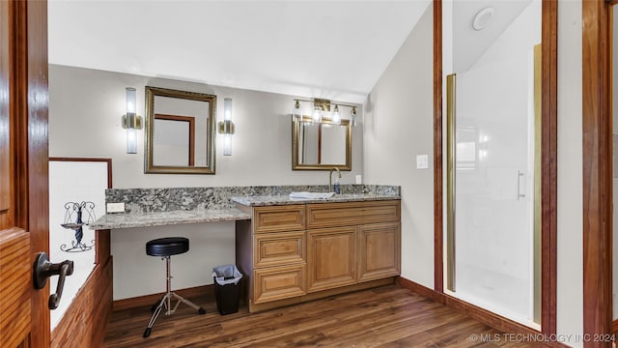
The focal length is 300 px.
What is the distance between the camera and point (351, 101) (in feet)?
12.0

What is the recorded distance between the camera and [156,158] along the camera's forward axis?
8.93 feet

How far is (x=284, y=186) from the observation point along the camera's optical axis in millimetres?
3289

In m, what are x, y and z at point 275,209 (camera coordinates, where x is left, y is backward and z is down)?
(0.28, -2.56, 0.30)

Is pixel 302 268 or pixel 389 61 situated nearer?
pixel 302 268

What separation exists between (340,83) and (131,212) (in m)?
2.42

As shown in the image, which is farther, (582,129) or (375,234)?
(375,234)

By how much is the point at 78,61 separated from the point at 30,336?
260cm

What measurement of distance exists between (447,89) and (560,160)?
108cm

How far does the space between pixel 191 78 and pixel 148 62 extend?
37cm

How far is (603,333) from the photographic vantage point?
171 cm

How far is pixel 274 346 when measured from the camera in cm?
202

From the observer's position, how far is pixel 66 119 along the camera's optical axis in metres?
2.41

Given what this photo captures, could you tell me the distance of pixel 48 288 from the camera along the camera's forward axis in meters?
0.65

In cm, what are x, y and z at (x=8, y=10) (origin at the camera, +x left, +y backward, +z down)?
(51, -51, -28)

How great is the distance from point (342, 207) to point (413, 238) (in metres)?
0.80

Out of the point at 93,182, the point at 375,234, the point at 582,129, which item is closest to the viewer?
the point at 582,129

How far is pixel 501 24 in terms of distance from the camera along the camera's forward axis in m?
2.77

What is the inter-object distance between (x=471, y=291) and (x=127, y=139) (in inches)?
125

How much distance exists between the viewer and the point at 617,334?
1.77 metres

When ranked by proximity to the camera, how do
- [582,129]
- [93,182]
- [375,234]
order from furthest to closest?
[375,234] > [93,182] > [582,129]

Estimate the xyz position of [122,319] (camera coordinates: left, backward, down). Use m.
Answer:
(1.47, -2.40, 1.15)

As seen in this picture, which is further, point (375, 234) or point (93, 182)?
point (375, 234)
